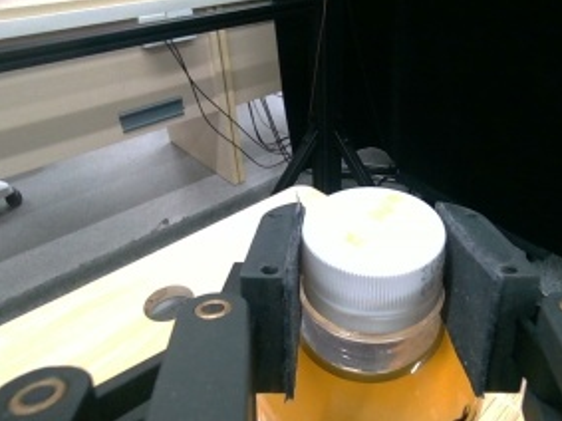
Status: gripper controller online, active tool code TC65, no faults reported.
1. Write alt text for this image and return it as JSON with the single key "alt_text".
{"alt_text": "Black robot gripper holding a white-capped bottle of amber liquid near a light wooden surface"}
2. The amber bottle located at [370, 394] is how far from the spot at [441, 64]? In centimeters, please. Just the number.
136.1
3. Next: the spot at [72, 126] or the amber bottle located at [370, 394], which is closer to the camera?
amber bottle located at [370, 394]
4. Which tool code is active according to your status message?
The active tool code is TC65.
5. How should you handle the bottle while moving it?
Keep a firm, steady grip and hold it upright so that it doesn't slip or spill.
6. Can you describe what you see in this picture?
A black two-fingered gripper is closed around the white ribbed cap of a bottle holding amber liquid, with a light wooden surface below and a desk, cables and a dark curtain-like backdrop behind.
